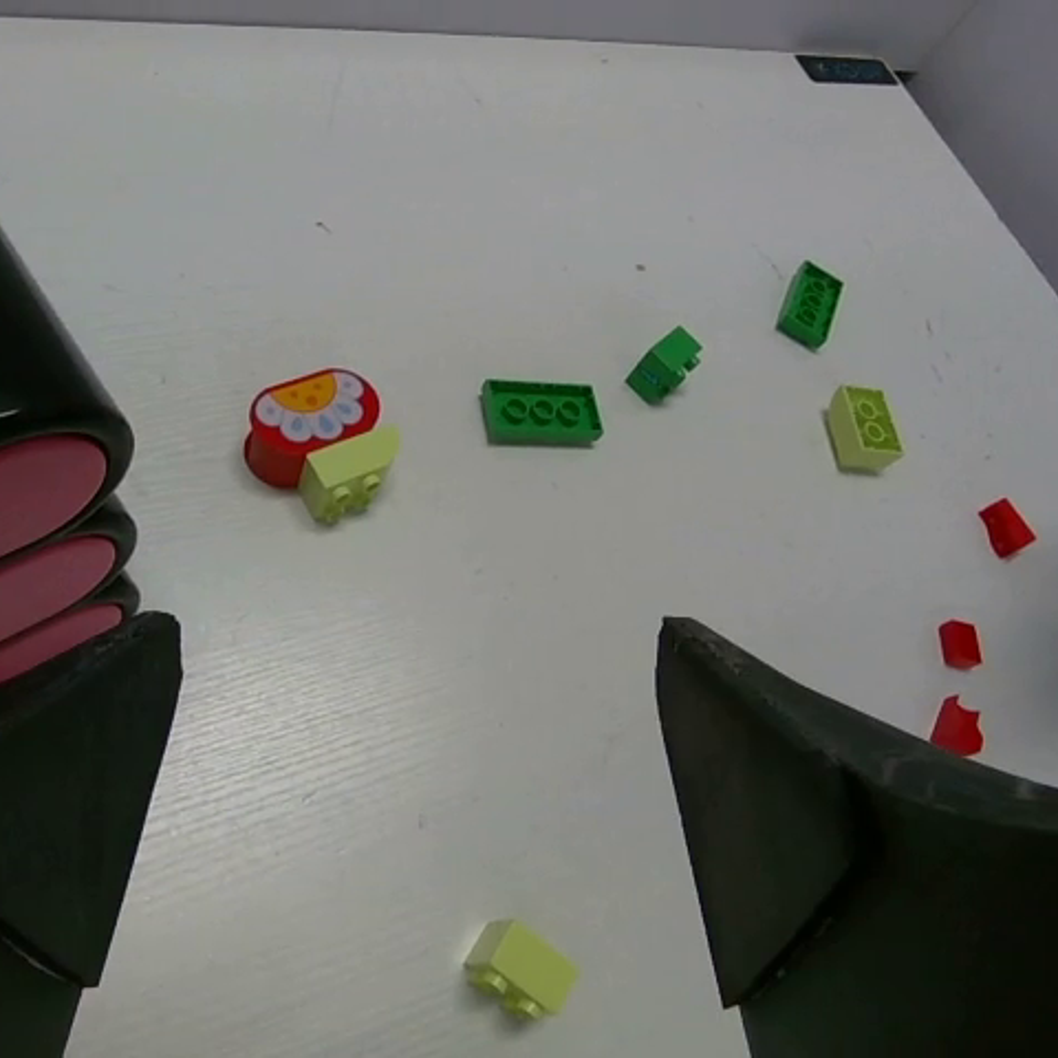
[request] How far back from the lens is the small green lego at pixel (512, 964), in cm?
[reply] 32.2 centimeters
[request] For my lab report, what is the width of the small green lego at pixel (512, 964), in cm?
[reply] 2.7 centimeters
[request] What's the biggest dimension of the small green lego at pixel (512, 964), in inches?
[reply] 1.5 inches
